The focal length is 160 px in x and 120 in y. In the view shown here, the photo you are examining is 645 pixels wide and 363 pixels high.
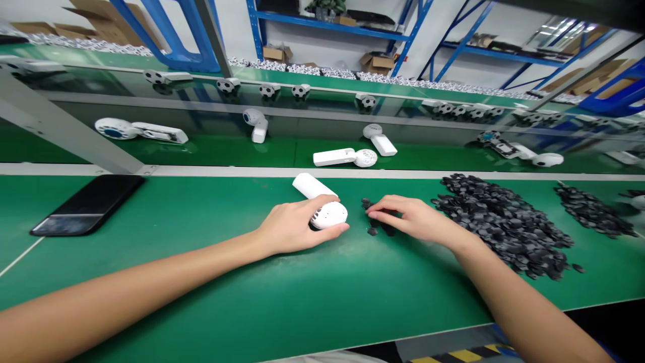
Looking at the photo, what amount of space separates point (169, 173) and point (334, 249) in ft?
1.289

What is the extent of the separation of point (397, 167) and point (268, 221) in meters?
0.406

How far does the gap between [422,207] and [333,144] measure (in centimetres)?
39.4

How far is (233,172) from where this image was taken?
13.85 inches

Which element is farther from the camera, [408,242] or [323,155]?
[323,155]

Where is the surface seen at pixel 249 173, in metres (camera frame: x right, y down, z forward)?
(-0.175, -0.028, 0.355)

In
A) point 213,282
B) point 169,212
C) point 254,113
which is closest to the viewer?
point 213,282

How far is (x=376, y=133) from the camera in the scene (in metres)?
0.513

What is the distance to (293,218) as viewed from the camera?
0.231 meters

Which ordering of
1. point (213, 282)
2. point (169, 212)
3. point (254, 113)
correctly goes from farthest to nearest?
point (254, 113)
point (169, 212)
point (213, 282)

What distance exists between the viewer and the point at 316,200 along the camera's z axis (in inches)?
9.50

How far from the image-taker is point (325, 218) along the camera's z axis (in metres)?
0.237

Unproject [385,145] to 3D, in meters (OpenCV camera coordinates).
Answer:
(0.178, -0.150, 0.475)

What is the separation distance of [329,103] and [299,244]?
2.915 feet

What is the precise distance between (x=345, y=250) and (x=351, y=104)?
0.904 m

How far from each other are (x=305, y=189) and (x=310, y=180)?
29 millimetres

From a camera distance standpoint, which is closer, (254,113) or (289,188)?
(289,188)

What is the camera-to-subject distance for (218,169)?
360 mm

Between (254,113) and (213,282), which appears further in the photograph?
(254,113)

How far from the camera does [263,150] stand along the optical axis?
0.498 metres

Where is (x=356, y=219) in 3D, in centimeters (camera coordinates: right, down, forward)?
(6.2, 9.8, 32.2)

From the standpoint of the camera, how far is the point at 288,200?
0.344 meters

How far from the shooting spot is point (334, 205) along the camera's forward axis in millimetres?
251
